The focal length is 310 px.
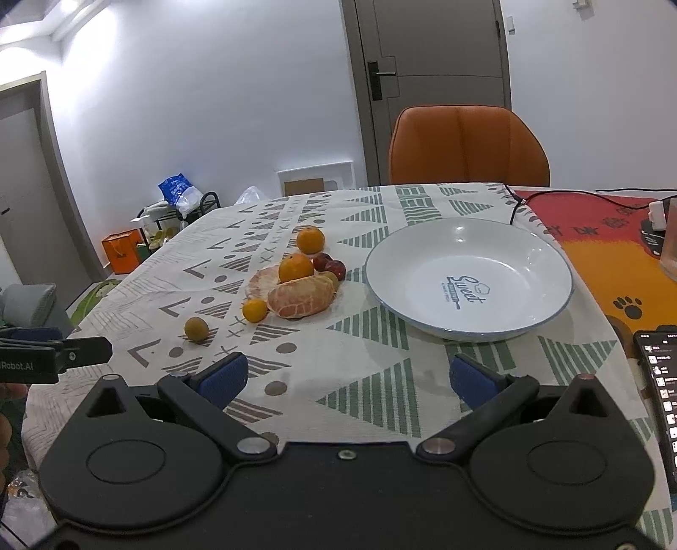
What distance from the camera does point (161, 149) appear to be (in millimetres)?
1773

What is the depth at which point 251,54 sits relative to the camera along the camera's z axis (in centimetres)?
142.5

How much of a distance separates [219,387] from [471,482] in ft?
0.30

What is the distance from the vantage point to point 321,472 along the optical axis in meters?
0.05

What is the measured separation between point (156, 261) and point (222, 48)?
1.66 meters

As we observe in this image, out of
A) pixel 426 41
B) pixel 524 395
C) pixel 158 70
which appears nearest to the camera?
pixel 524 395

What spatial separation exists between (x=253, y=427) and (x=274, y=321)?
0.13m

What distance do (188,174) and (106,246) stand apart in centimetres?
108.7

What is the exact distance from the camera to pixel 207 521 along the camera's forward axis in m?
0.04

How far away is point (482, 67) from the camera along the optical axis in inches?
52.87

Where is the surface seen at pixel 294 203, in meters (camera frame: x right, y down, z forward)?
(-0.106, -0.152, 0.620)

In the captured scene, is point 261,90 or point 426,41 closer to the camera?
point 426,41

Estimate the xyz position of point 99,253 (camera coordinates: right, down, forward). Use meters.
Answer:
(-2.227, -0.233, 2.186)

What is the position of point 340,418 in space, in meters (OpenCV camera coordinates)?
(-0.005, 0.099, 0.210)

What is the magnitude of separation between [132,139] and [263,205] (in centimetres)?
195.0

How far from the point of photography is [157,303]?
0.38m

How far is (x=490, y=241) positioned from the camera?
1.134ft

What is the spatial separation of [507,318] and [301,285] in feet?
0.66

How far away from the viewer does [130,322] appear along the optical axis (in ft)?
1.13

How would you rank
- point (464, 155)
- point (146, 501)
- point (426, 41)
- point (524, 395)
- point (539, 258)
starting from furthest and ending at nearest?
point (426, 41)
point (464, 155)
point (539, 258)
point (524, 395)
point (146, 501)

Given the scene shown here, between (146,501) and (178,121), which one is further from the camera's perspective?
(178,121)

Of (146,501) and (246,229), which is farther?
(246,229)

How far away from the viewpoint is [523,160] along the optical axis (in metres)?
0.75
